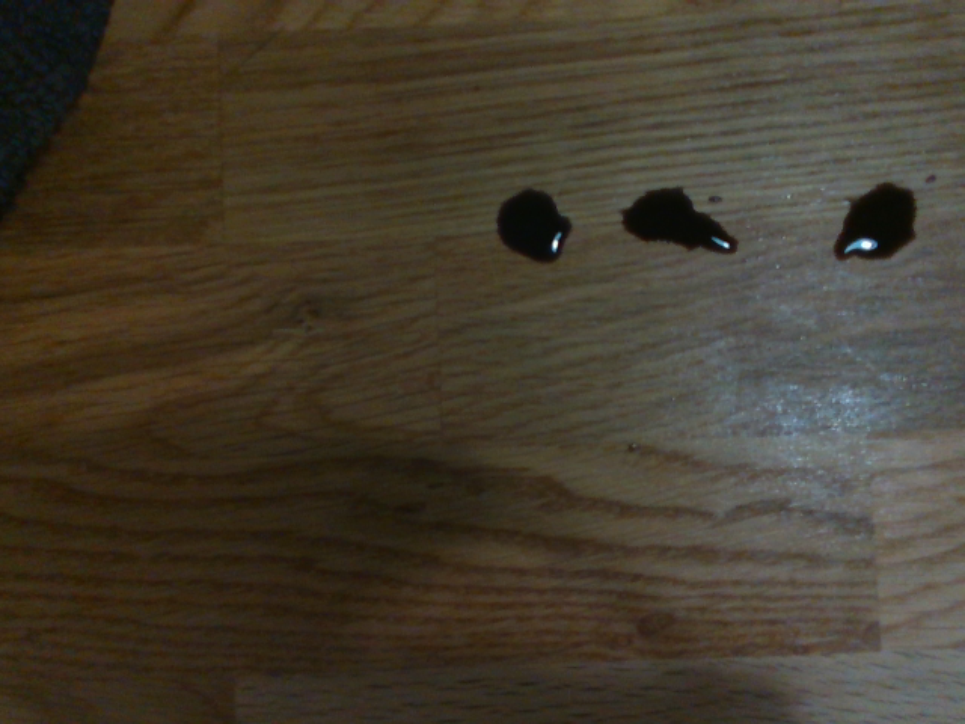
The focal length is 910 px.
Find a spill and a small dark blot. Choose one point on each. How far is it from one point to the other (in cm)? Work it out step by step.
Spill: at (879, 222), depth: about 20.8 cm
Small dark blot: at (531, 225), depth: about 20.8 cm
Difference across the image: about 7.8 cm
Depth difference = 20.8 - 20.8 = 0.0 cm
Straight-line distance = sqrt(difference across the image^2 + depth difference^2) = sqrt(7.8^2 + 0.0^2) = 7.8 cm
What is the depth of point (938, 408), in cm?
20.6
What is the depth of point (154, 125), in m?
0.210
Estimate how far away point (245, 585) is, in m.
0.205
